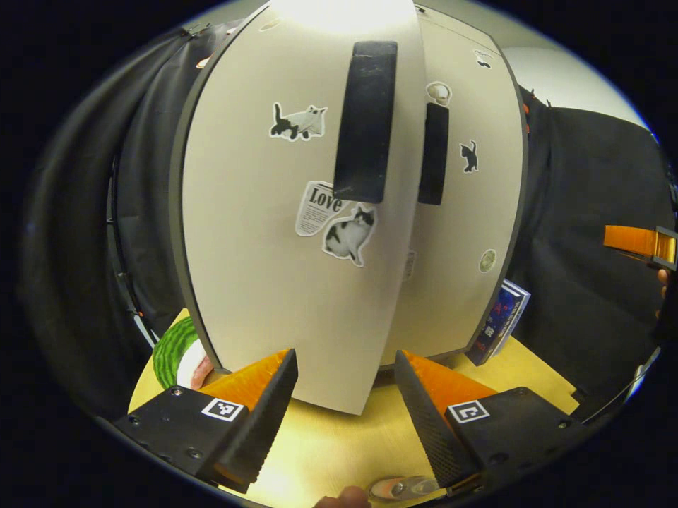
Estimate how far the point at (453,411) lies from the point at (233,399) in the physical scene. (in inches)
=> roughly 3.6 in
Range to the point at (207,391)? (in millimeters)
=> 74 mm.
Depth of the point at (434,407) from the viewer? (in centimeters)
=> It's about 6.8 cm away.
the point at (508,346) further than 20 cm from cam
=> yes
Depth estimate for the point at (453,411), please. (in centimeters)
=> Depth: 5.7 cm.
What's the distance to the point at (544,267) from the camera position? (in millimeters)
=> Around 503 mm.
